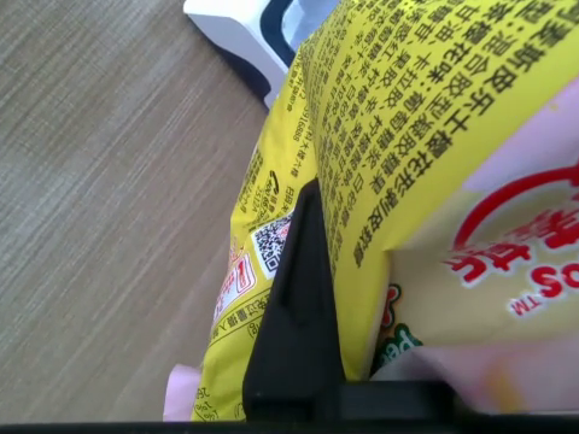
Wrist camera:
1. How distant is point x=226, y=57 from point x=380, y=218?
A. 39.8 cm
B. 23.2 cm
B. 23.2 cm
2. Under 40 cm from the camera, point x=35, y=78?
A. No
B. Yes
B. Yes
3. How far is point x=66, y=416 from me, looking through this camera?
A. 58.5 cm
B. 277.6 cm
C. 127.5 cm
D. 26.9 cm
D. 26.9 cm
4. Based on this photo, what's the distance between point x=66, y=416 and point x=35, y=78?
A. 12.2 cm
B. 21.6 cm
B. 21.6 cm
5. Measure point x=136, y=306 to point x=192, y=317, straight line.
A. 5.5 cm
B. 2.9 cm
A. 5.5 cm
6. Please report the distance between the lens and point x=380, y=218.
A. 1.1 cm
B. 6.2 cm
C. 2.0 cm
D. 3.5 cm
B. 6.2 cm
